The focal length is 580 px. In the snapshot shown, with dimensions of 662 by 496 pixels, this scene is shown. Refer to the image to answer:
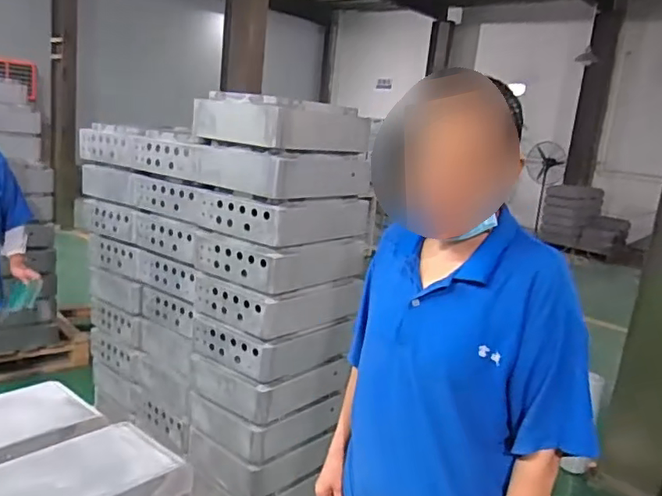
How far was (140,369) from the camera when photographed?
211.9cm

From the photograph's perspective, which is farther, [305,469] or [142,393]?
[142,393]

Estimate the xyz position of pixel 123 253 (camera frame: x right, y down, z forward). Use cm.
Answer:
(-73.8, 1.8, 206.2)

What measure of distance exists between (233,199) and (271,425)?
67.1cm

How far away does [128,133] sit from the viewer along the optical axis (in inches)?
78.66

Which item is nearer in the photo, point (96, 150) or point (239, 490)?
point (239, 490)

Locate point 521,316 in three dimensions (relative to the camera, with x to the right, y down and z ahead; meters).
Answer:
(0.268, 0.096, 0.814)

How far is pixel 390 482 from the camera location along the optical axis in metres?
0.983

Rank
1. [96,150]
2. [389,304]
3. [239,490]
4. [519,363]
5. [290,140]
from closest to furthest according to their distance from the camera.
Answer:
[519,363] → [389,304] → [290,140] → [239,490] → [96,150]

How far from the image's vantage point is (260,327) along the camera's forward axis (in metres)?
1.650

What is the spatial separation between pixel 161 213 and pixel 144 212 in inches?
3.92

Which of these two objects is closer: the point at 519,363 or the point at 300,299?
the point at 519,363

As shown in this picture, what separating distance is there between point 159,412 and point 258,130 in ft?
3.568

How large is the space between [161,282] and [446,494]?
1.308 meters

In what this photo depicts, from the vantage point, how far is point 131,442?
60.3 centimetres

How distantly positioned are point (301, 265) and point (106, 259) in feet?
2.886

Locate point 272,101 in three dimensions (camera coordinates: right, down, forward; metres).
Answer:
(-0.157, -0.394, 1.560)

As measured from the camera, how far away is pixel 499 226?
0.876m

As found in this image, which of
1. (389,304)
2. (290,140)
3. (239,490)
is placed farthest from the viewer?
(239,490)

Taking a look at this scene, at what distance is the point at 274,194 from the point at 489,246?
82.5cm

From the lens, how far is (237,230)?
1.678 meters

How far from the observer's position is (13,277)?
2.145 m

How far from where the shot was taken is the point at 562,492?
248.9 centimetres
